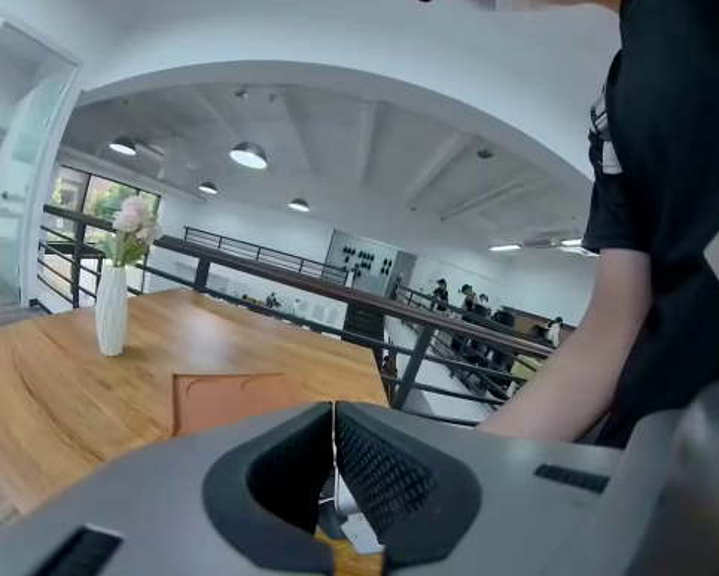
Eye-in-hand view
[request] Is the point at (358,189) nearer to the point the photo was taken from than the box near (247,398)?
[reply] no
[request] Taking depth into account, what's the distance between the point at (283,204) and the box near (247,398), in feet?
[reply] 20.2 ft
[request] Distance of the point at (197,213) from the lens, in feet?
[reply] 18.2 ft
